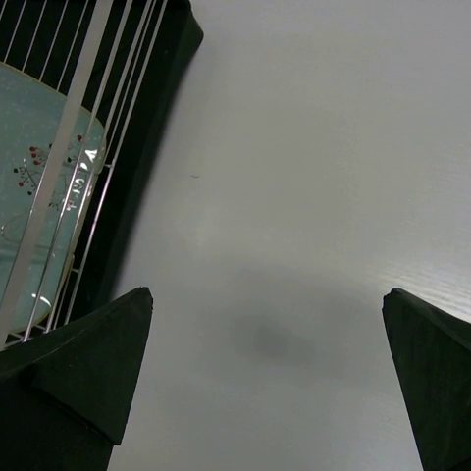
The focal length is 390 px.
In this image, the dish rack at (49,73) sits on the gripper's left.
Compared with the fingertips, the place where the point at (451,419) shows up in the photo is lower.
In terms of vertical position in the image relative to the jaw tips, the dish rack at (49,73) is further up.
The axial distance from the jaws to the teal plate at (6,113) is 20.6 centimeters.
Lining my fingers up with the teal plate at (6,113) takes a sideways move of 21.5 centimeters left.
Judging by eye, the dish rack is 42.2 centimeters from the camera.
